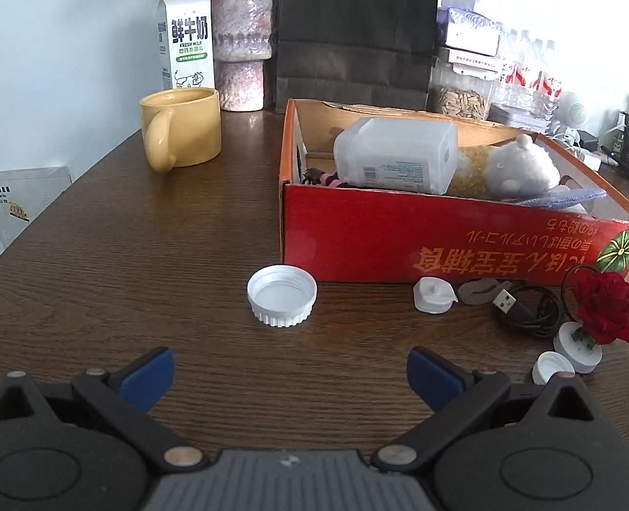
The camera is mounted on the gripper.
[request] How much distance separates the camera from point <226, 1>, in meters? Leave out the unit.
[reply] 0.46
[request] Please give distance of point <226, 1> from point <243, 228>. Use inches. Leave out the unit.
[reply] 17
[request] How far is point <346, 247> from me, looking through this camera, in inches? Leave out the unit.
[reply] 9
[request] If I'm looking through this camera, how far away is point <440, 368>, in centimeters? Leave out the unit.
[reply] 11
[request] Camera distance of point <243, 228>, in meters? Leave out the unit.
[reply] 0.29
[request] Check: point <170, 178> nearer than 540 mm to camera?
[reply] yes
